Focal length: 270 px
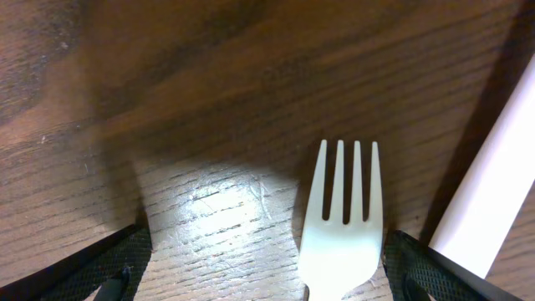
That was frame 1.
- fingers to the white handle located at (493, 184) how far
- The white handle located at (493, 184) sits 2.9 inches from the gripper's fingertips.
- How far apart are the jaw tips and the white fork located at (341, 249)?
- Straight-line range from the fingertips to the white fork located at (341, 249): 1.0 inches.
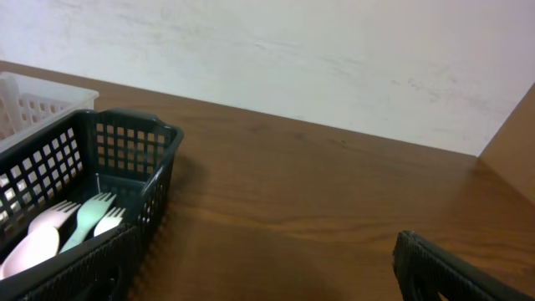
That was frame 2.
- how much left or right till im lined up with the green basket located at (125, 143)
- Taken left-right from the claw, the green basket located at (125, 143) is located 6.6 inches to the left.
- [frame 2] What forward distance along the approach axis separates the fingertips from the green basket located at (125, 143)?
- Along where the gripper points, the separation between its tips and the green basket located at (125, 143) is 8.7 inches.
